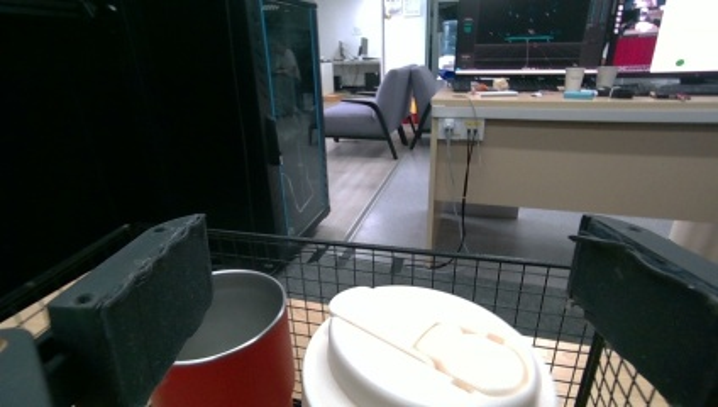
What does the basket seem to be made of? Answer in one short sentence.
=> It seems to be made of black metal wire mesh.
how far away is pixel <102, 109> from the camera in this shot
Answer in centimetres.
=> approx. 118 cm
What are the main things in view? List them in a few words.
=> Cup, lidded container, basket, armchairs, desk, monitors
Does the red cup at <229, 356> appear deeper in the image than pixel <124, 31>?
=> no
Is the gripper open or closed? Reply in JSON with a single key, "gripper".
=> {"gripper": "open"}
